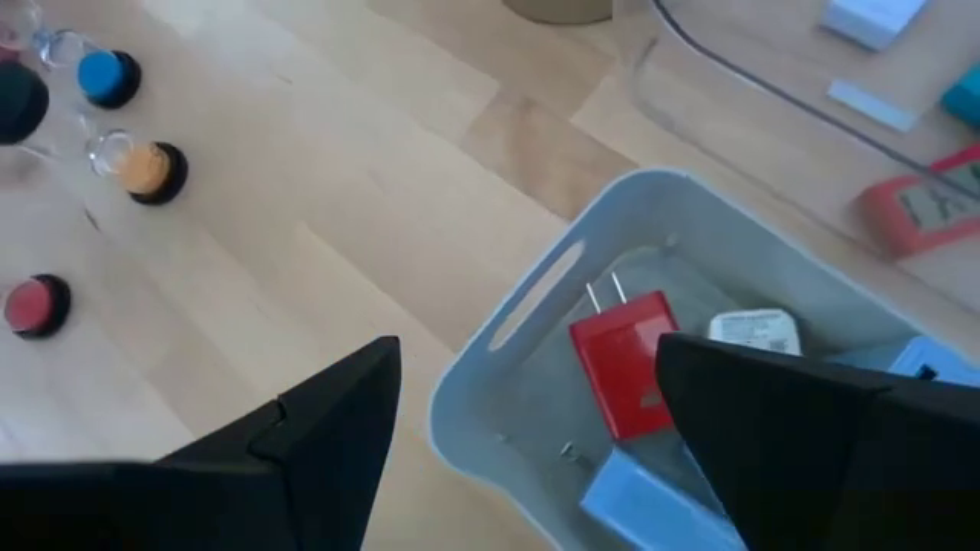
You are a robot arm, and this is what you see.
Relative to my fingertips, how far to the side is the red pronged block @ column 627, row 365?
[A] right by 5.0 centimetres
[B] left by 5.0 centimetres
=> [A] right by 5.0 centimetres
the depth at the red pronged block @ column 627, row 365?
[A] 47.1 centimetres
[B] 21.8 centimetres
=> [B] 21.8 centimetres
